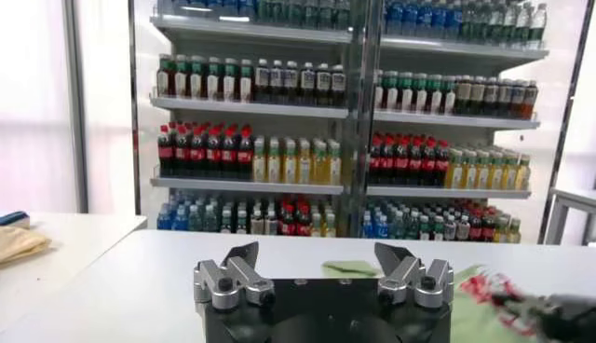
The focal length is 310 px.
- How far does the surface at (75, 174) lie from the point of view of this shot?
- The surface at (75, 174) sits about 1.986 metres away.
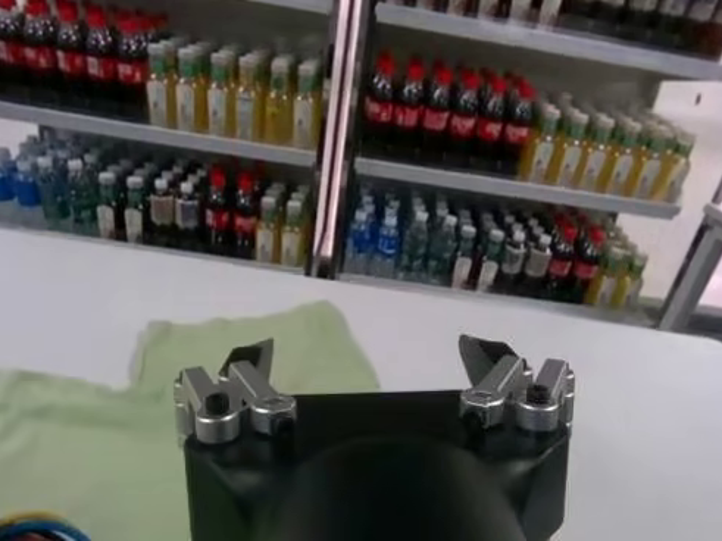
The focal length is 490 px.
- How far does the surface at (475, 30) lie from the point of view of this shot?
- The surface at (475, 30) sits about 1.127 metres away.
